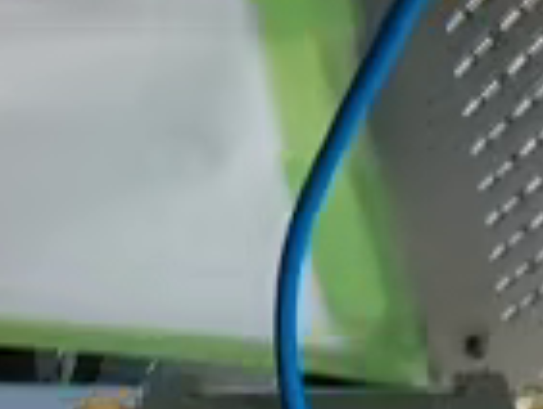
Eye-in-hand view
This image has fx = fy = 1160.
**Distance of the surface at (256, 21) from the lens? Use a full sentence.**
The scene depth at the surface at (256, 21) is 45.4cm.

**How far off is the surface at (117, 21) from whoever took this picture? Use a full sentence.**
Measured from the camera, the surface at (117, 21) is 48.3cm away.

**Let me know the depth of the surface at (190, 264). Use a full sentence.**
The surface at (190, 264) lies at roughly 57.6cm from the camera.

